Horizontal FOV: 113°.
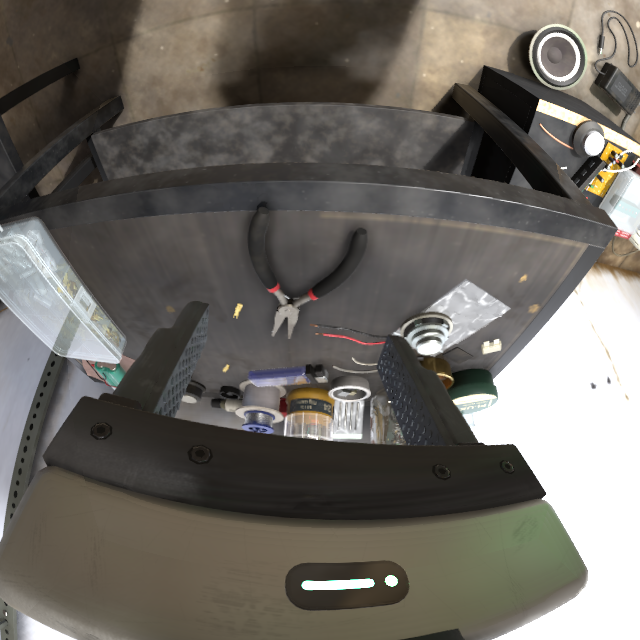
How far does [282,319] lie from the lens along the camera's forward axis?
23.6 centimetres

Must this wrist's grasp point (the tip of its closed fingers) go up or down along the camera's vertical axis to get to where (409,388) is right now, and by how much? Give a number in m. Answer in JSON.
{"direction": "down", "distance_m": 0.019}

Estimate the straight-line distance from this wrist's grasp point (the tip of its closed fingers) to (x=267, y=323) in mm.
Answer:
108

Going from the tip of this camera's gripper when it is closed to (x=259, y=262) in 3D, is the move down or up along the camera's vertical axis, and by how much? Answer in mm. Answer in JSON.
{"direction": "up", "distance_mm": 42}

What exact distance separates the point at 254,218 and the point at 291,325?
101mm

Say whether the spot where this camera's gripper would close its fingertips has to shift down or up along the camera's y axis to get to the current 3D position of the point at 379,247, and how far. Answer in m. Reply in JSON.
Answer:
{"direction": "up", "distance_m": 0.051}

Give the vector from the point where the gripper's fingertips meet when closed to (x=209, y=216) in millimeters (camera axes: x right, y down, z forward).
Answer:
(-52, -67, 17)

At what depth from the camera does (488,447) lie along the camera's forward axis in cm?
7.2

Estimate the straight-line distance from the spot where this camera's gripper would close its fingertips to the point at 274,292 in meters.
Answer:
0.067

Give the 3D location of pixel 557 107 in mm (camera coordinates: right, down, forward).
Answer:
(243, -217, 216)

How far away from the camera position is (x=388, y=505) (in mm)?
52

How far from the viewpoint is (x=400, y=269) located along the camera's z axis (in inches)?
7.82

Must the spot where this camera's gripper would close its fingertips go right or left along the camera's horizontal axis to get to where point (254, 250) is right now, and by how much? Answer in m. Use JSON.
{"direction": "left", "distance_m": 0.026}

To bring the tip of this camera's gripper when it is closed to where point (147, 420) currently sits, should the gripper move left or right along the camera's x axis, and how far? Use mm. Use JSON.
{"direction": "left", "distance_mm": 24}

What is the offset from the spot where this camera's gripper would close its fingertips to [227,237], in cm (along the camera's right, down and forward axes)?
(-4.4, -5.7, 3.0)

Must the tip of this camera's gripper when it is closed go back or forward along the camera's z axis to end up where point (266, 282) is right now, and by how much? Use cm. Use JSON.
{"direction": "forward", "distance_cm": 4.8}

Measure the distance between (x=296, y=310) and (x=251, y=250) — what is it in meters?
0.062

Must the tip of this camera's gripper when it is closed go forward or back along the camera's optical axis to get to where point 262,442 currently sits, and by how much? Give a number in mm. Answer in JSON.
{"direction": "back", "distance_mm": 91}

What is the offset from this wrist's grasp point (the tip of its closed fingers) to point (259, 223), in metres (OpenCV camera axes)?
(-0.021, -0.059, 0.009)
